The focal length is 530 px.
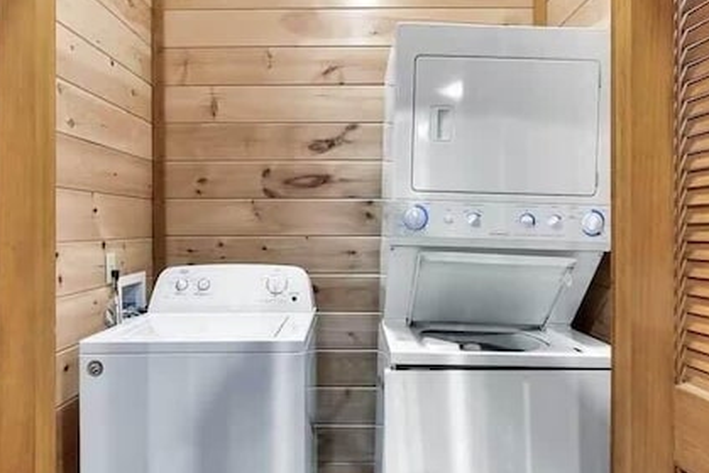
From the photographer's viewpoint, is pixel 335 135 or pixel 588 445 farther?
pixel 335 135

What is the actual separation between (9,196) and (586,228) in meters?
1.52

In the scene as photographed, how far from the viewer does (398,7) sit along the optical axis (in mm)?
2387

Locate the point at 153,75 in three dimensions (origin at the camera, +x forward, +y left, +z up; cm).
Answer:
(239, 89, 72)

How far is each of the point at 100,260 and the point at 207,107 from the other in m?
0.88

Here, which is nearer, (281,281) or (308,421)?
(308,421)

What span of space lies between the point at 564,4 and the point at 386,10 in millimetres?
747

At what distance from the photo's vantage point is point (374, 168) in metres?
2.40

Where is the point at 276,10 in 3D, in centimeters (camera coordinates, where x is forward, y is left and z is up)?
(240, 35, 101)

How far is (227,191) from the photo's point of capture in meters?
2.40

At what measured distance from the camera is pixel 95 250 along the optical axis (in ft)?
6.09

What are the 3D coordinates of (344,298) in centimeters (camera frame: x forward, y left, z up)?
(239, 4, -28)

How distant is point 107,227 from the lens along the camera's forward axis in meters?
1.94

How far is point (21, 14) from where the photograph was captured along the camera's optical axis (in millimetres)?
1051

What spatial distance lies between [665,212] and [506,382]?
2.20 feet

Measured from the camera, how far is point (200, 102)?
2410mm

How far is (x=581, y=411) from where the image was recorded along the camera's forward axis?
1464mm

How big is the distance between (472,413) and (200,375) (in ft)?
2.59

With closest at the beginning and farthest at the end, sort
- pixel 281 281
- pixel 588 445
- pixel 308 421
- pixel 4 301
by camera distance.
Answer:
1. pixel 4 301
2. pixel 588 445
3. pixel 308 421
4. pixel 281 281

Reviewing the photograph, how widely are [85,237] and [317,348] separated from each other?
3.49 ft

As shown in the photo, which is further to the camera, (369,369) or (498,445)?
(369,369)

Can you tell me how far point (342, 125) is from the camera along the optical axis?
7.87ft

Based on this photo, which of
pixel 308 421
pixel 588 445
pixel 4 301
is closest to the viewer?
pixel 4 301
